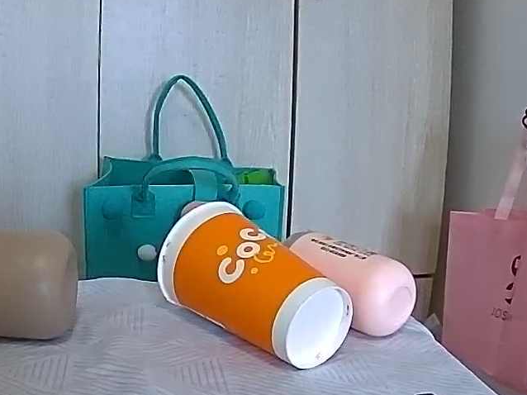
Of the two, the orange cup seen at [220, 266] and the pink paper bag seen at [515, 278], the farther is the pink paper bag.
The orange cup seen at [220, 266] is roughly 6.9 cm across.
